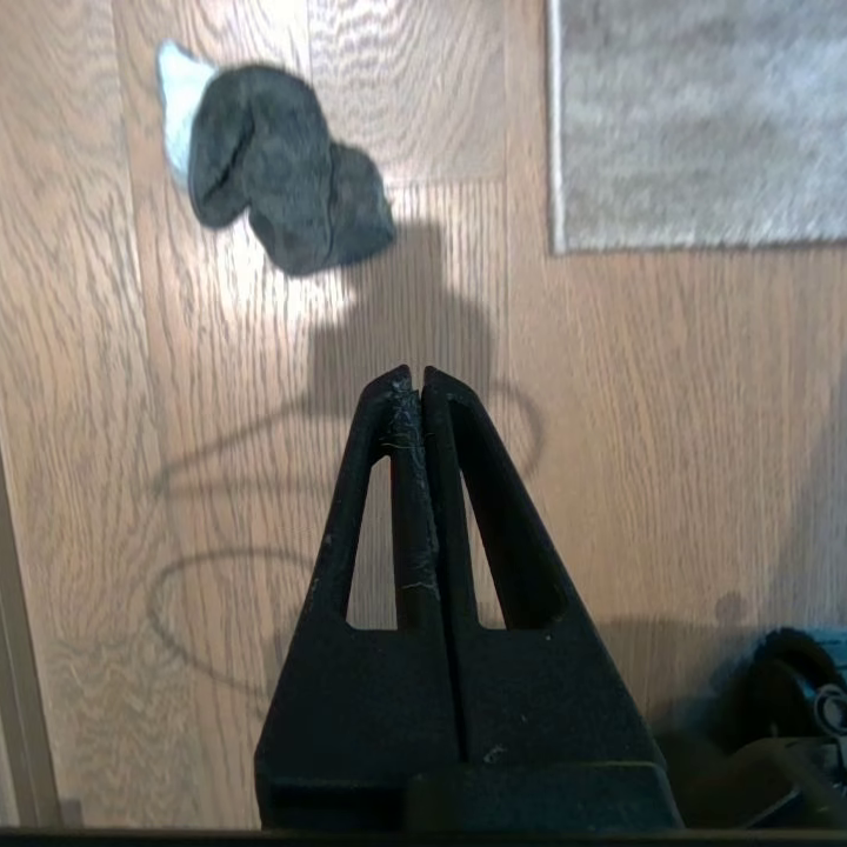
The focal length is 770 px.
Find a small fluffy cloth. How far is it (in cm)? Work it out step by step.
Position in the image: (274, 172)
Endpoints: (204, 93), (346, 264)
Apparent span = sqrt((346 - 204)^2 + (264 - 93)^2) = 222 px
True span ≈ 13.8 cm
Depth = focal length * true span / apparent span = 770 * 13.8 / 222 = 47.9 cm
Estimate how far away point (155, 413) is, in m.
0.555
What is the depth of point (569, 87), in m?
0.498
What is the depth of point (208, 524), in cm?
57.4
